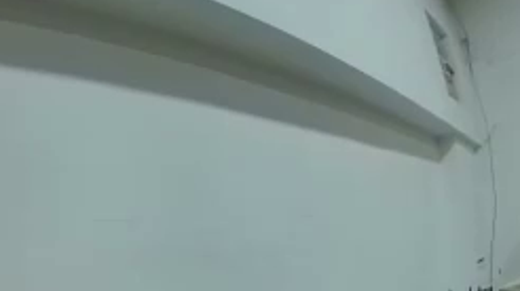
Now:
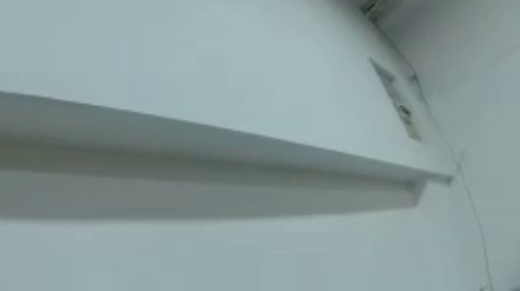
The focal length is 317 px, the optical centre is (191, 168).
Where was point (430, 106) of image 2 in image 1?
[474, 72]
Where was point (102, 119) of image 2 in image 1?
[184, 5]
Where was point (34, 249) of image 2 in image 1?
[109, 111]
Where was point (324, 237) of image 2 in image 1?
[352, 161]
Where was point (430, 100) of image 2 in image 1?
[475, 66]
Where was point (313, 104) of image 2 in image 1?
[366, 36]
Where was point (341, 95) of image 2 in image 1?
[392, 36]
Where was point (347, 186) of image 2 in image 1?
[381, 124]
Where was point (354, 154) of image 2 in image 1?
[394, 91]
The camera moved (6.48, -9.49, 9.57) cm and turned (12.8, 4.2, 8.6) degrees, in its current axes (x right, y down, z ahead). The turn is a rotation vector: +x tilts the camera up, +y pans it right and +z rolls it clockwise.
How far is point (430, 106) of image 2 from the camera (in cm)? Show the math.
Same point in image 1: (474, 72)
Lens distortion: too large to triangulate
Depth by eye ≈ 219.3 cm
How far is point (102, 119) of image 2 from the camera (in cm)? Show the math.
Same point in image 1: (184, 5)
Lens distortion: too large to triangulate
Depth by eye ≈ 58.2 cm
